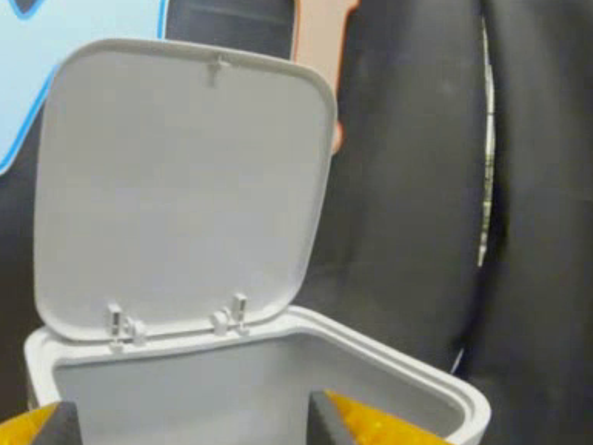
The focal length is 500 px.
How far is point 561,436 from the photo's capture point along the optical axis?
0.765 m

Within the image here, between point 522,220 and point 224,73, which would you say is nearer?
point 224,73

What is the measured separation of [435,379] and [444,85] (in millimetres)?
702

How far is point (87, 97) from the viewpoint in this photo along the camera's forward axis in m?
0.247

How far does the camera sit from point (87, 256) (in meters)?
0.275

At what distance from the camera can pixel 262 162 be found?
34.1 cm

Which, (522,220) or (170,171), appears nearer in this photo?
(170,171)

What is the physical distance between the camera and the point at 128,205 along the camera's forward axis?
284 mm

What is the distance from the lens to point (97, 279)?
0.928 ft

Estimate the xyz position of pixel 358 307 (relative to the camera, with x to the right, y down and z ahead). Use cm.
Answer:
(10.8, 16.1, 82.0)

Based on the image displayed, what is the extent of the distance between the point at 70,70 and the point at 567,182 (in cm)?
78.7

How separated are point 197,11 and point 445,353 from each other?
828 millimetres

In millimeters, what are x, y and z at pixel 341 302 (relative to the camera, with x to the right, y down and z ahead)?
(77, 149, 805)

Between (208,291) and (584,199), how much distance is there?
2.220ft

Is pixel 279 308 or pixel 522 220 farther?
pixel 522 220

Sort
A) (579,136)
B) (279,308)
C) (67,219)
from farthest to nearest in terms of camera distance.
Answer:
(579,136) > (279,308) > (67,219)

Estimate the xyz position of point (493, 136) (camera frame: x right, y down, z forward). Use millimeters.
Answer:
(386, -176, 885)

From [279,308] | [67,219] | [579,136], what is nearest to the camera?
[67,219]

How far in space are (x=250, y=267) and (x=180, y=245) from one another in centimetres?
6.3

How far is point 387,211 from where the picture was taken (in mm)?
812

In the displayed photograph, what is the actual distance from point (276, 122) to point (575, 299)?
2.185ft

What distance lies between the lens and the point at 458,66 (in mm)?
856

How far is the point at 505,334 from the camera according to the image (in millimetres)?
805
